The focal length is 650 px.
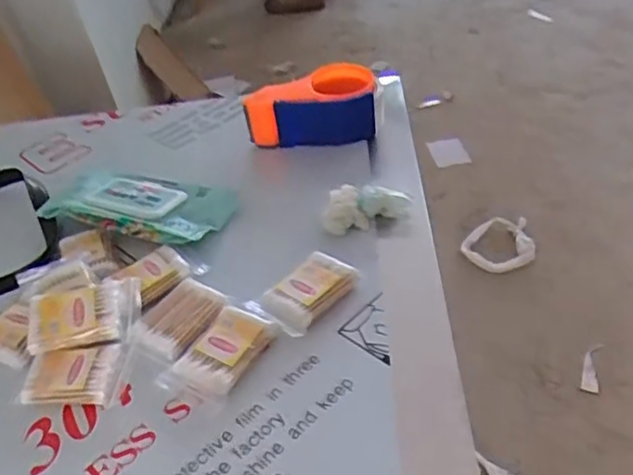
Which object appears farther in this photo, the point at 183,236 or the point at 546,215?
the point at 546,215

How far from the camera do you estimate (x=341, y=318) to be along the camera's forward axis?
55.2cm

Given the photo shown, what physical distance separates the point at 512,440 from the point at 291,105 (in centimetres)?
59.1

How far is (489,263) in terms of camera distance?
1251mm

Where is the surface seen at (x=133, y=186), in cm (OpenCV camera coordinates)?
(-20.0, -5.5, 70.9)

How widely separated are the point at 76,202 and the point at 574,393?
2.559 ft

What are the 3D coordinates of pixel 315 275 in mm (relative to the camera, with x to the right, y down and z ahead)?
(-1, 33, 574)

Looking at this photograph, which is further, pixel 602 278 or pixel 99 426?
pixel 602 278

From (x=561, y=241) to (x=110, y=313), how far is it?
1007mm

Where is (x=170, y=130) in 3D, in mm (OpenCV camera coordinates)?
(-192, -141, 854)

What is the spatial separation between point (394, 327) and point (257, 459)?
0.158 meters

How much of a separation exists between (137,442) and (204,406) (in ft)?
0.181

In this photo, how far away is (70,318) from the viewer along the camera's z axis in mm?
548

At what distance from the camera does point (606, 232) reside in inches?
51.84

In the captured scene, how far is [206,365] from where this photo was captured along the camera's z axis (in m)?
0.512

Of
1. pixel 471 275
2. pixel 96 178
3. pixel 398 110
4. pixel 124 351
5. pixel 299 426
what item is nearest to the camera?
pixel 299 426

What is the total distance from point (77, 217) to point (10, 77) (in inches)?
28.88

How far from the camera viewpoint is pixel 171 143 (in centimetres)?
83.2

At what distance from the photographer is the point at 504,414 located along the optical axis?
989 mm

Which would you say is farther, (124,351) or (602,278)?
(602,278)

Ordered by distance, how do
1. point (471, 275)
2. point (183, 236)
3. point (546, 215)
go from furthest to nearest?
point (546, 215)
point (471, 275)
point (183, 236)

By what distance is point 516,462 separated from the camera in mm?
932

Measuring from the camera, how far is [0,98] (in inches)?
49.89
